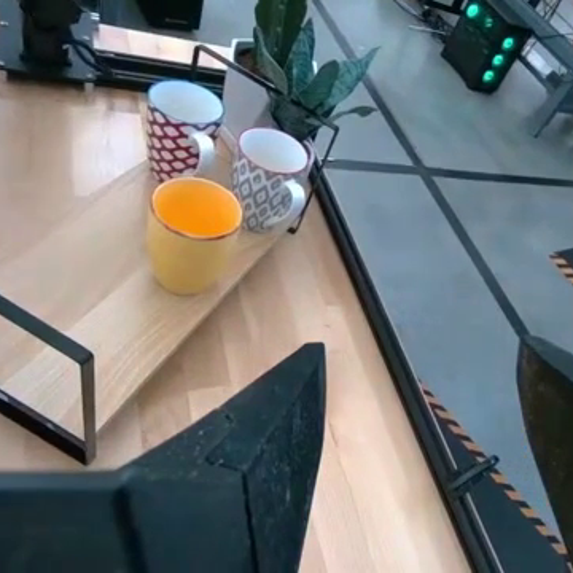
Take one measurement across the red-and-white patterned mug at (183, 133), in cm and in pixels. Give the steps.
Real span ~ 7.6 cm
Endpoints: (144, 126), (211, 138)
Span in the image = sqrt((211 - 144)**2 + (138 - 126)**2) = 68 px
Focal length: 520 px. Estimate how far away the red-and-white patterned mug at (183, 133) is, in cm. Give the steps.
Depth = focal length * real span / span in the image = 520 * 7.6 / 68 = 58.1 cm
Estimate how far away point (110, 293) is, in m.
0.505
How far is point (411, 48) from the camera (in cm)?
333.3
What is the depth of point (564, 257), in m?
2.414
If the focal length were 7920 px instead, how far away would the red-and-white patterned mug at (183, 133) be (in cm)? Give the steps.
Depth = focal length * real span / span in the image = 7920 * 7.6 / 68 = 885.2 cm
